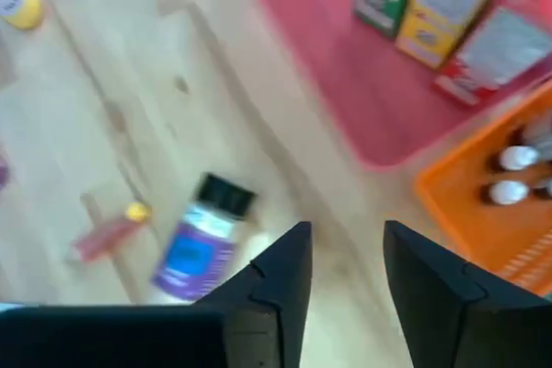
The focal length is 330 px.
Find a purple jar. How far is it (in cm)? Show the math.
Pixel: (189, 271)
Opposite edges: (178, 298), (234, 185)
Size in pixels = √((234 - 178)² + (298 - 185)²) = 126 px
Real size ≈ 9.0 cm
Distance = focal length · real size / size in pixels = 330 · 9.0 / 126 = 23.6 cm
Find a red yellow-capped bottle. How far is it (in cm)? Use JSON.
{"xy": [24, 19], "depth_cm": 30.2}
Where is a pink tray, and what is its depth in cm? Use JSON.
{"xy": [394, 116], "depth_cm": 29.2}
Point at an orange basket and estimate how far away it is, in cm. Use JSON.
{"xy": [535, 239], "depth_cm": 27.2}
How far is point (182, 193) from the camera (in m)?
0.29
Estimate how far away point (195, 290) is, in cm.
24.2
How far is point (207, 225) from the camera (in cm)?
24.1
